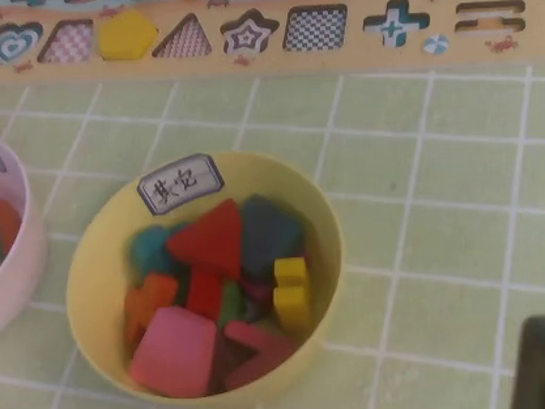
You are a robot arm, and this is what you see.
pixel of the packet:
Packet not found.
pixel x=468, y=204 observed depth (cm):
35.9
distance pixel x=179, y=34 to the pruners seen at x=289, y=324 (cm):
No pruners visible.
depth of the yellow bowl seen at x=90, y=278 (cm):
35.2
